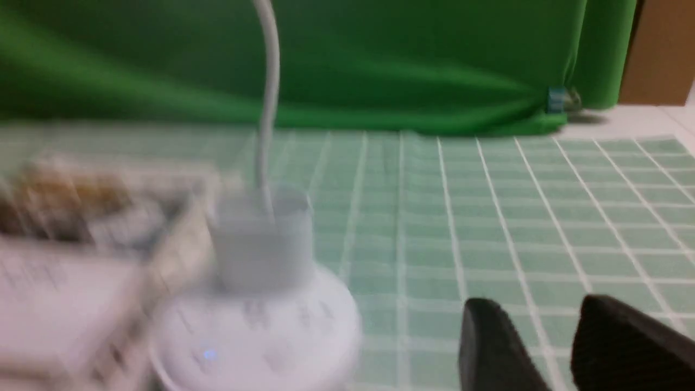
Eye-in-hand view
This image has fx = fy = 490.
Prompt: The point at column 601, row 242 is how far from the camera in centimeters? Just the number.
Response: 45

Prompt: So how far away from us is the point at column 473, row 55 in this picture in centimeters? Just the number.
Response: 64

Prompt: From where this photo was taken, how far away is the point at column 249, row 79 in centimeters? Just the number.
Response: 67

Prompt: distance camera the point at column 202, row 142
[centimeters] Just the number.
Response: 64

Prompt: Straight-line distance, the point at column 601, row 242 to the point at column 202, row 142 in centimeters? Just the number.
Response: 48

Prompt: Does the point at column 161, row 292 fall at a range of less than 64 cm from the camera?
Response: Yep

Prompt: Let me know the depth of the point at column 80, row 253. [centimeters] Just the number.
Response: 38

